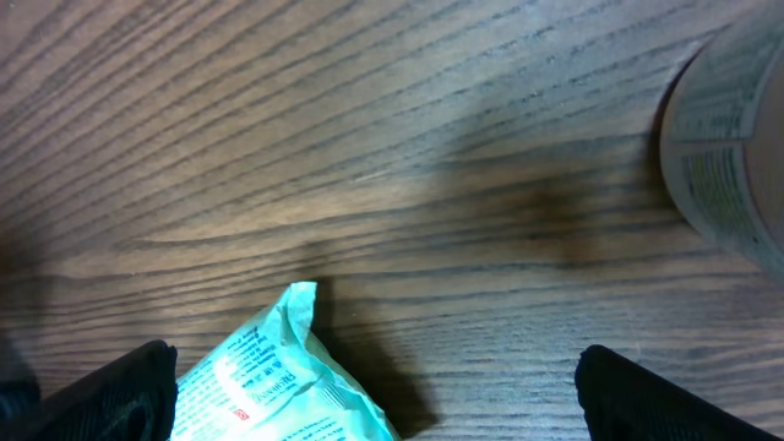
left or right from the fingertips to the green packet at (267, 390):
Left.
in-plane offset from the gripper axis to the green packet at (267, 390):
Left 4cm, down 3cm.
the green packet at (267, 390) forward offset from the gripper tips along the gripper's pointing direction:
2cm.
